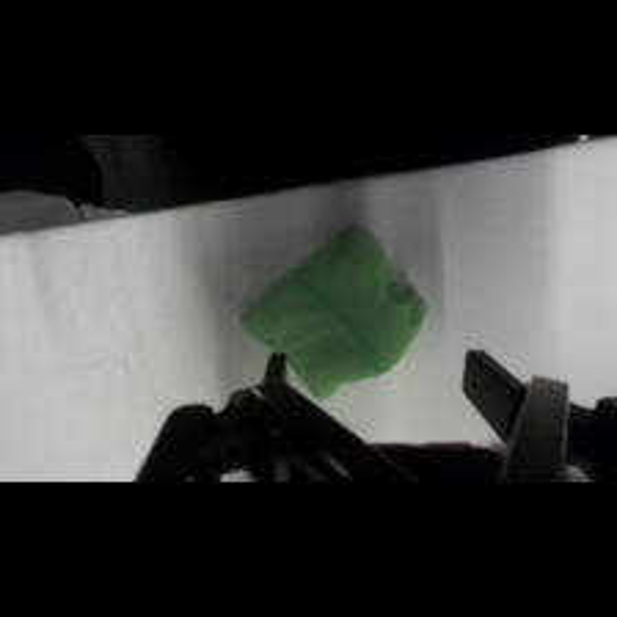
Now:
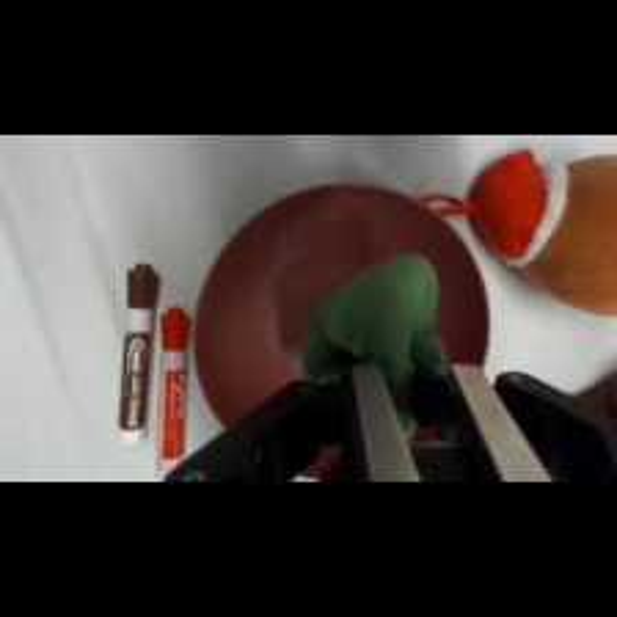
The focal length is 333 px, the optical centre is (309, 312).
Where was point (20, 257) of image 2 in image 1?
out of view
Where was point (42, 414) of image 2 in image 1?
out of view
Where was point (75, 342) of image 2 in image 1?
out of view
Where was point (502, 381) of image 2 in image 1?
on the gripper
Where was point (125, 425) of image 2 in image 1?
out of view
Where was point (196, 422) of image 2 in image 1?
out of view
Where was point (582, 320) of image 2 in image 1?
out of view
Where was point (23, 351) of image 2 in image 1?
out of view
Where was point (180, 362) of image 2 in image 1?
out of view
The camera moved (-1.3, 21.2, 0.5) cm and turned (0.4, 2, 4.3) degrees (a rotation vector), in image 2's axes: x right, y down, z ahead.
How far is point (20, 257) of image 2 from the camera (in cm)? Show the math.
Match in image 1: out of view, so can't triangulate
Estimated depth ≈ 21.9 cm
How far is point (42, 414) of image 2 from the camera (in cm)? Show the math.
Match in image 1: out of view, so can't triangulate
Estimated depth ≈ 23.5 cm
